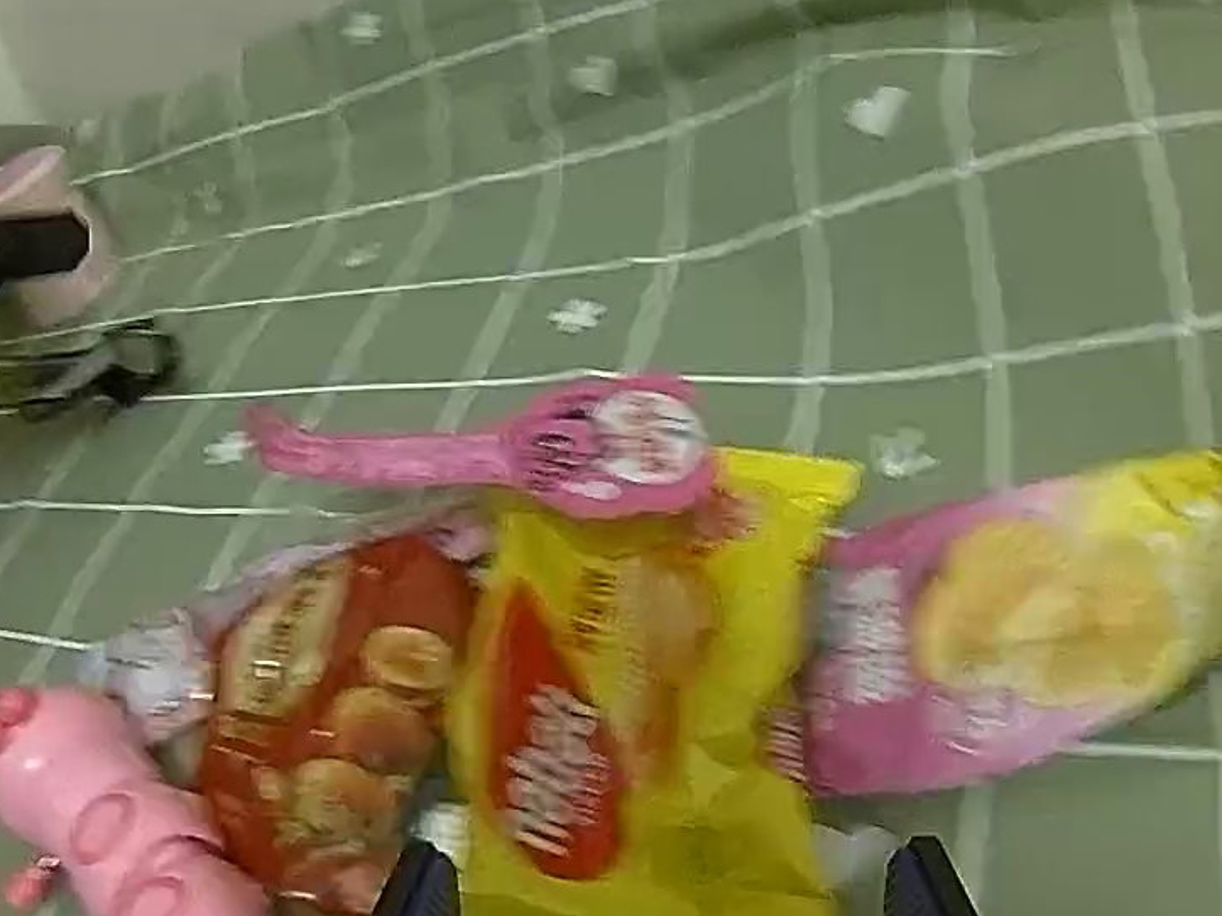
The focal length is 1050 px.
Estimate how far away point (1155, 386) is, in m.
0.204
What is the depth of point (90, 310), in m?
0.378
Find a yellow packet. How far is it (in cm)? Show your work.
Location: (644, 847)
Endpoints: (452, 709), (778, 724)
Size in pixels = √((778 - 452)² + (724 - 709)²) = 326 px
Actual size ≈ 5.7 cm
Distance = focal length × actual size / size in pixels = 1050 × 5.7 / 326 = 18.4 cm
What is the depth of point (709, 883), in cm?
16.0
